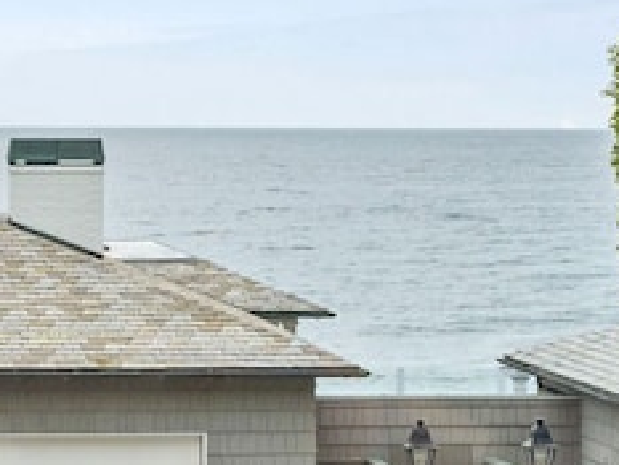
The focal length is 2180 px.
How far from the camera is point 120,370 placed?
2053 centimetres

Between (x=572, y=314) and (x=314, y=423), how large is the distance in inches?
2231

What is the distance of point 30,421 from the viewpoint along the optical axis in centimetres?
2104

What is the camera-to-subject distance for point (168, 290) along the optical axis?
2201 cm

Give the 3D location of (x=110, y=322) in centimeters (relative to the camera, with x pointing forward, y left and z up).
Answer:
(2137, 194, -88)

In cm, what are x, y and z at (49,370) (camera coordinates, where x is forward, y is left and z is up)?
(2051, 243, -129)

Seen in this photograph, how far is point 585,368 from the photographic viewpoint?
24.0 m

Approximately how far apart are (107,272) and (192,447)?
2265mm

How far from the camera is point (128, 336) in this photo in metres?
21.1

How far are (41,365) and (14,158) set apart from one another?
4.19 m

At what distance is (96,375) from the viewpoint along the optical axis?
20.8m

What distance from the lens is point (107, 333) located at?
21.2m

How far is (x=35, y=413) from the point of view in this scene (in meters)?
21.0

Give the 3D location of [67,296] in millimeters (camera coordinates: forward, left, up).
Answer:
(21930, 2421, -637)

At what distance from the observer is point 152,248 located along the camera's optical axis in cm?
2989

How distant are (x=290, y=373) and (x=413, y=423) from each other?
11.4ft
